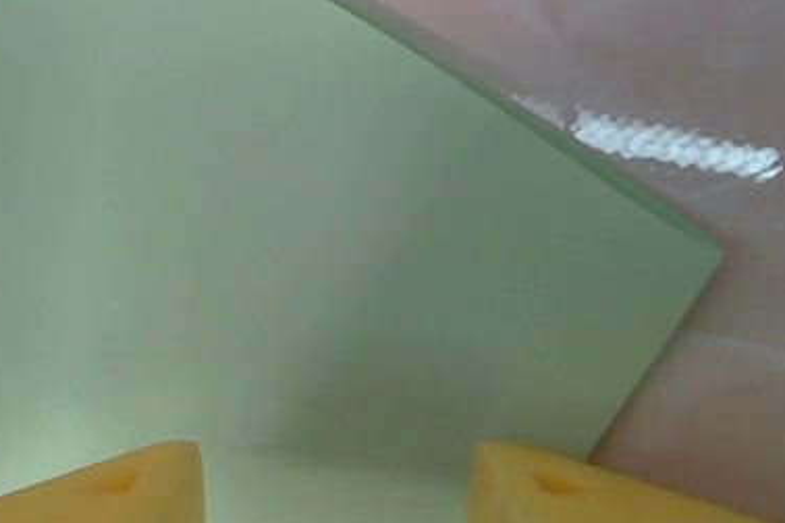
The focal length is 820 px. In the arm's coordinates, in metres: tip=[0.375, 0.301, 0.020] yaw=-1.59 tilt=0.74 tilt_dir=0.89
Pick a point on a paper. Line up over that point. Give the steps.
Paper: pixel (179, 204)
Where the gripper would land: (357, 471)
Offset right in the picture ≈ -0.023 m
Offset up in the picture ≈ 0.031 m
Picture right, in the arm's axes = (cos(yaw), sin(yaw)) = (cos(-1.59), sin(-1.59)) = (-0.019, -1.000)
Picture up, in the arm's axes = (-sin(yaw), cos(yaw)) = (1.000, -0.019)
Move = offset right * picture right + offset up * picture up = -0.023 * (-0.019, -1.000) + 0.031 * (1.000, -0.019) = (0.031, 0.022) m
Target = tip + move = (0.375, 0.301) + (0.031, 0.022) = (0.406, 0.323) m
Length of the move = sqrt(0.031^2 + 0.022^2) = 0.038 m
Lined up before the move (within 0.02 m)? 0.038 >= 0.02, so no
